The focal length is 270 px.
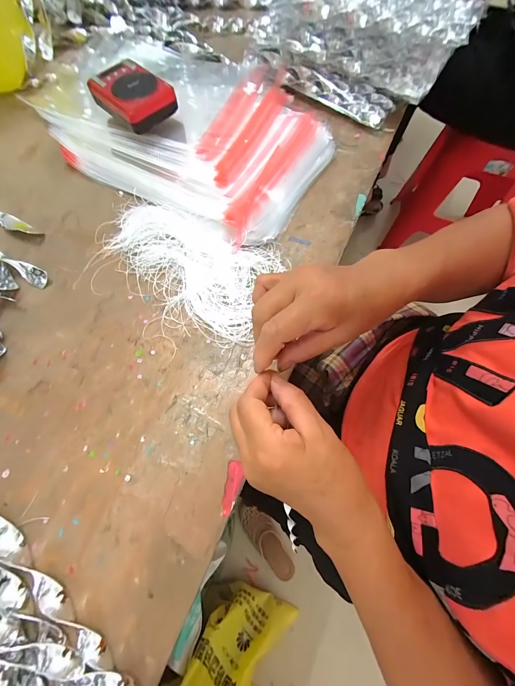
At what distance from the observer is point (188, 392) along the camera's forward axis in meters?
0.306

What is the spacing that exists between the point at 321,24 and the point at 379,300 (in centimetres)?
51.8

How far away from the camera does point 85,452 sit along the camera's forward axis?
0.289m

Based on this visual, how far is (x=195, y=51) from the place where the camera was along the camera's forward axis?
0.547 meters

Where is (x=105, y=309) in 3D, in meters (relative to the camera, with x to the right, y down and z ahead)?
(-0.193, -0.042, 0.350)

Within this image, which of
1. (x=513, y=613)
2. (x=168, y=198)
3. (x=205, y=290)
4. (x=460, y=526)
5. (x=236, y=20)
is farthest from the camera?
(x=236, y=20)

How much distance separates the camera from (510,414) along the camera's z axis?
0.190 meters

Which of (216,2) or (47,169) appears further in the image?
(216,2)

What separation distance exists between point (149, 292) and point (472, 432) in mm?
365

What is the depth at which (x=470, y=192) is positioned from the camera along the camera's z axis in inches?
50.30

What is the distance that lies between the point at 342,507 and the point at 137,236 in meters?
0.397

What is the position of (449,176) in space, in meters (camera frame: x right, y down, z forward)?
(0.663, -0.577, 0.950)

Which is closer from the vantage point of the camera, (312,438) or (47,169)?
(312,438)

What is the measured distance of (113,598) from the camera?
243 mm

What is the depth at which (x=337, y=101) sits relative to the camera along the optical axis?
45.2 cm

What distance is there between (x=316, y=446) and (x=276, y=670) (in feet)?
3.272

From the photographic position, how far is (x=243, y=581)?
0.796 m

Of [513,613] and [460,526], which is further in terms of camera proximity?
[460,526]

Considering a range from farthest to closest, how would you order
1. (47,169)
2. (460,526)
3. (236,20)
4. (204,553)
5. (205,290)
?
1. (236,20)
2. (47,169)
3. (205,290)
4. (204,553)
5. (460,526)

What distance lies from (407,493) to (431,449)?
4.3 centimetres

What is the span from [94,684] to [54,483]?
6.25 inches

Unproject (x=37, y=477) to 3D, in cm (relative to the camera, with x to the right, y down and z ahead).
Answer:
(-22.6, 13.8, 28.2)

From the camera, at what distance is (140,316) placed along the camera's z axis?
344mm
